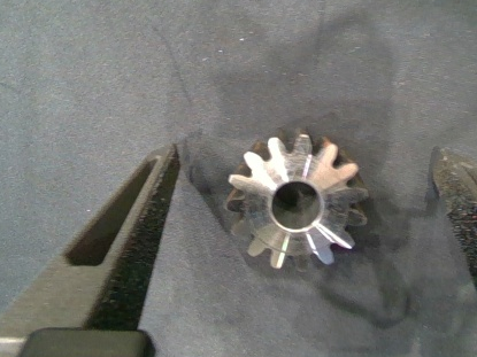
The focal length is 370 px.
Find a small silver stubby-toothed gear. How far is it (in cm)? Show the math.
Position in the image: (300, 199)
Edges: (243, 216), (358, 185)
Size in the image = sqrt((358 - 243)^2 + (216 - 185)^2) = 119 px
Physical size: about 3.7 cm
Distance from the camera = focal length * physical size / size in the image = 370 * 3.7 / 119 = 11.5 cm
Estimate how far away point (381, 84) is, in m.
0.127
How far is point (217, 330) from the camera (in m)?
0.150
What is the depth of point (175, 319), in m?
0.149
